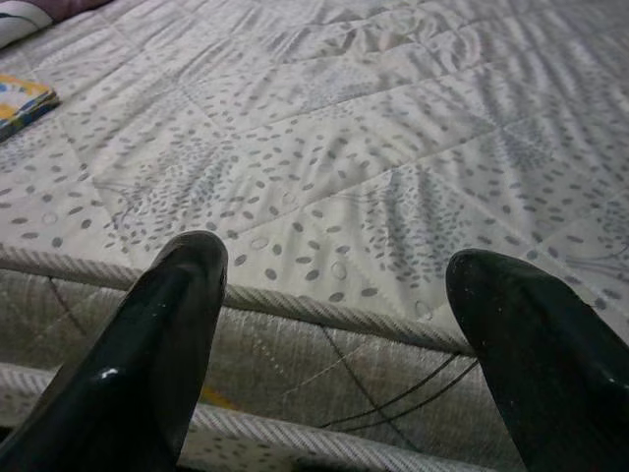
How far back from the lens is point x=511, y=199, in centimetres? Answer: Depth: 27.1 centimetres.
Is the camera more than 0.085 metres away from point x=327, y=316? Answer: Yep
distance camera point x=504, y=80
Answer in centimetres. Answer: I'd say 41.1 centimetres.
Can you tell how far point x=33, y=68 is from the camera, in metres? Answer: Close to 0.386 metres.
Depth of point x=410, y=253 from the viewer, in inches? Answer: The depth is 9.2 inches.
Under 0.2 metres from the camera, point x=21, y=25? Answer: Nope
